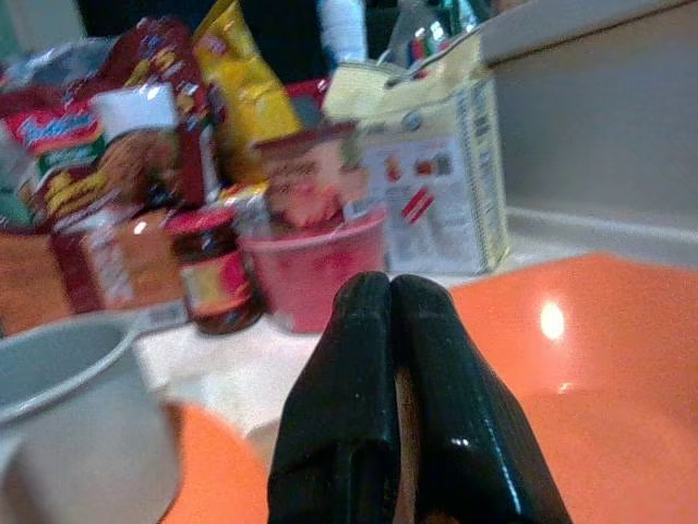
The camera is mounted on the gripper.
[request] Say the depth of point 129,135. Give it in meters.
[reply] Around 0.386 meters
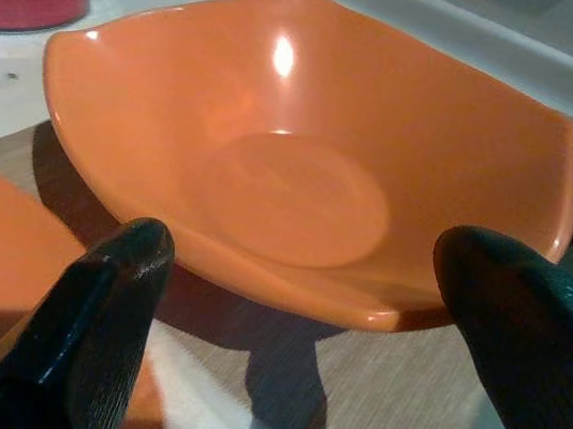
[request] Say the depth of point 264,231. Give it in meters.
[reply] Around 0.191 meters
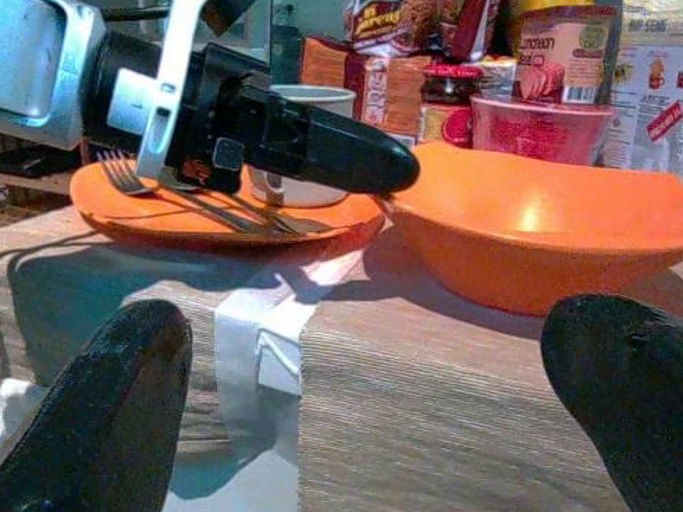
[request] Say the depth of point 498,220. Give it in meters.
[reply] Around 0.374 meters
